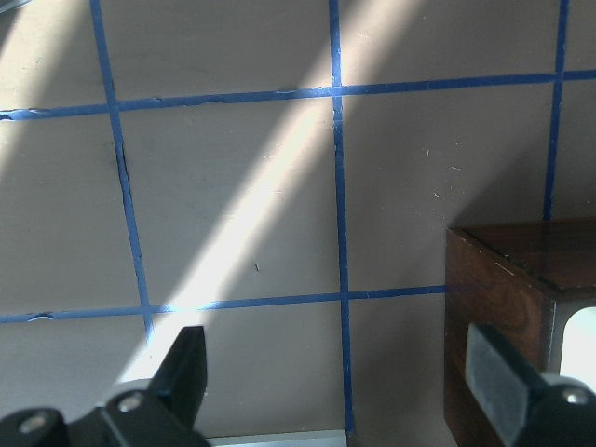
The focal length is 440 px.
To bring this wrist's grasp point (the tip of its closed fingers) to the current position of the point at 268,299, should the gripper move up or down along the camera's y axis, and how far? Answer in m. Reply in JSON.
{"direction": "down", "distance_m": 0.053}

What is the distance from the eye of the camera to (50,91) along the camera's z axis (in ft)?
1.484

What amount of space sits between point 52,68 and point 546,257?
511 mm

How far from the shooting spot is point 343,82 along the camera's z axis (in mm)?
458

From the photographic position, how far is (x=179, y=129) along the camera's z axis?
46.6 cm

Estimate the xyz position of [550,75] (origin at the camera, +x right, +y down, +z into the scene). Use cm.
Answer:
(26.1, -15.6, 46.1)

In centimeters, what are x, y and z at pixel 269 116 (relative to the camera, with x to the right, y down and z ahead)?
(-3.8, -11.3, 46.5)

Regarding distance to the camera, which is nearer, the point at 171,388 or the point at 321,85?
the point at 171,388

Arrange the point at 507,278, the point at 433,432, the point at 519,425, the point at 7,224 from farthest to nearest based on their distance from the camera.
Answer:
the point at 433,432
the point at 7,224
the point at 507,278
the point at 519,425

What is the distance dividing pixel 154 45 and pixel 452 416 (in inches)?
21.13

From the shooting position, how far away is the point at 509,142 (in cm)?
47.8

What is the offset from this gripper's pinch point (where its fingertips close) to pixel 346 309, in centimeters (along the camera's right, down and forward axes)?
(3.8, 6.6, 36.5)

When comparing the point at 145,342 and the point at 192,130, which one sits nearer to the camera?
the point at 192,130

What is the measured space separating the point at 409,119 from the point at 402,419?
0.381 m

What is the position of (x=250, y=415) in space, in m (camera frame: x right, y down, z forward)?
(-0.071, 0.249, 0.559)

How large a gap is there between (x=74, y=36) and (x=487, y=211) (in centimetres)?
47.9

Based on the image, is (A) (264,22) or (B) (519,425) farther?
(A) (264,22)

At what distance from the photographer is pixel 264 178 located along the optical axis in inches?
18.94

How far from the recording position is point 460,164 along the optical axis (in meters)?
0.483

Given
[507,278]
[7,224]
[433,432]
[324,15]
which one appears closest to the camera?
[507,278]

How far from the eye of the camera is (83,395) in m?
0.545

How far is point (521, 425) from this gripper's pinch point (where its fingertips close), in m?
0.076

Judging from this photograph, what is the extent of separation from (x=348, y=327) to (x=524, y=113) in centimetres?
31.3

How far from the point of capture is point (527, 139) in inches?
18.81

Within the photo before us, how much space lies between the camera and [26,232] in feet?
1.606

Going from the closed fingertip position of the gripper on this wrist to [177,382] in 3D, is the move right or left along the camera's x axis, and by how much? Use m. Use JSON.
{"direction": "left", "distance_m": 0.044}
